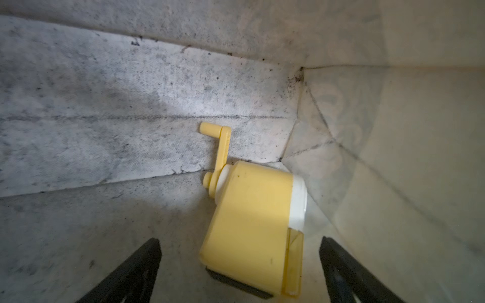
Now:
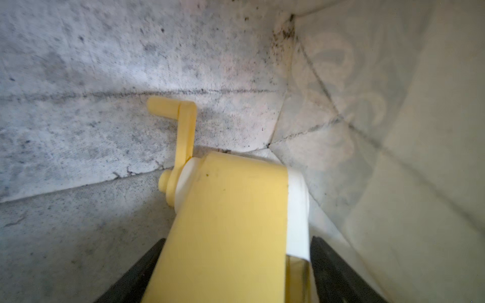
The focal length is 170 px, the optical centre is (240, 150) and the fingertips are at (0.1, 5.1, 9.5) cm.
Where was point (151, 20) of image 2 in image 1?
[212, 72]
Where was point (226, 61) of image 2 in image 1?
[255, 97]
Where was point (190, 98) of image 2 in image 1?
[227, 121]
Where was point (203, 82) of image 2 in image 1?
[238, 110]
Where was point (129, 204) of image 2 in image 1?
[183, 193]
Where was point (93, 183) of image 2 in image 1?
[159, 176]
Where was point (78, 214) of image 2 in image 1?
[152, 196]
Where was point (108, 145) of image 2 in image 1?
[171, 150]
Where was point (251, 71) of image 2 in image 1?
[271, 103]
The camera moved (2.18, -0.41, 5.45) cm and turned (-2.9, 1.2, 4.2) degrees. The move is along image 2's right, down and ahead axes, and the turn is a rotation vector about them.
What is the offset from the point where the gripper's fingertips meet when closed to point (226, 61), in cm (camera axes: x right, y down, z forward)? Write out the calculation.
In image 1: (255, 97)
Lens distortion: small
Without the rotation = (255, 97) rotated by (2.9, -1.2, -4.2) degrees = (247, 87)
Shift in y = 87 - 61 = 26 px
Pixels from centre = 87 - 150 = -63 px
Depth = (focal length * move down - pixels from centre * move ahead) / shift = (170 * (-0.41) - (-63) * 5.45) / 26 = (-69.7 - (-343.35)) / 26 = 273.65 / 26 = 10.5 cm
Right of the camera ~ -0.9 cm
Down from the camera ~ -5.1 cm
From the fingertips = (right, down, depth) - fingertips = (-0.9, -5.1, 10.5) - (0.1, 5.1, 9.5) = (-1.0, -10.2, 1.0) cm
Between the fingers? no
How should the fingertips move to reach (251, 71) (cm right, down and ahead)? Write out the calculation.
In image 1: (271, 103)
Lens distortion: small
Without the rotation = (271, 103) rotated by (2.9, -1.2, -4.2) degrees = (264, 92)
Shift in y = 92 - 71 = 21 px
Pixels from centre = 92 - 150 = -58 px
Depth = (focal length * move down - pixels from centre * move ahead) / shift = (170 * (-0.41) - (-58) * 5.45) / 21 = (-69.7 - (-316.1)) / 21 = 246.4 / 21 = 11.7 cm
Right of the camera ~ 0.7 cm
Down from the camera ~ -5.0 cm
From the fingertips = (right, down, depth) - fingertips = (0.7, -5.0, 11.7) - (0.1, 5.1, 9.5) = (0.6, -10.1, 2.2) cm
Between the fingers? no
